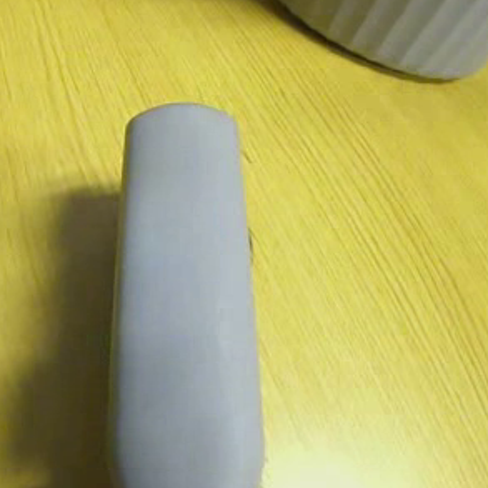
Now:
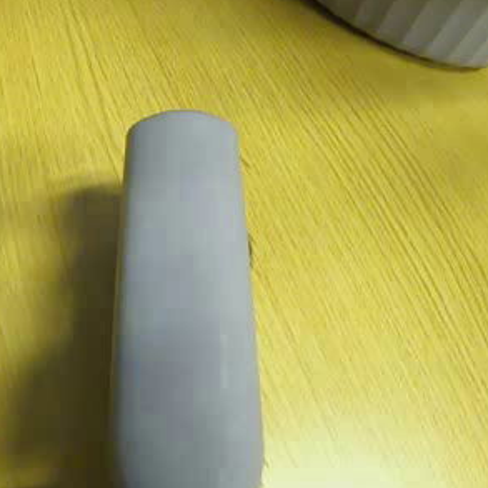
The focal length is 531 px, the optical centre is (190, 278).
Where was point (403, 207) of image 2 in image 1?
[375, 219]
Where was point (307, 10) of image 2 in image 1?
[280, 22]
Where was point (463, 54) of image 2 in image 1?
[436, 65]
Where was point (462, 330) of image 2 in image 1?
[434, 342]
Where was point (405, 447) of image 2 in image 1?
[380, 459]
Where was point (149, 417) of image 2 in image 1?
moved
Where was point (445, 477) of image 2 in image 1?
out of view
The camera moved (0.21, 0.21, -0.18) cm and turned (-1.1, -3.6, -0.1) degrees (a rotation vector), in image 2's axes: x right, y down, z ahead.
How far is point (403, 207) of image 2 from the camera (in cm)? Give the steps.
Same point in image 1: (375, 219)
Lens distortion: too large to triangulate
Depth by eye: about 23.0 cm
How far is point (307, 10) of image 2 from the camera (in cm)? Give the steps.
Same point in image 1: (280, 22)
Lens distortion: too large to triangulate
Depth by eye: about 29.2 cm
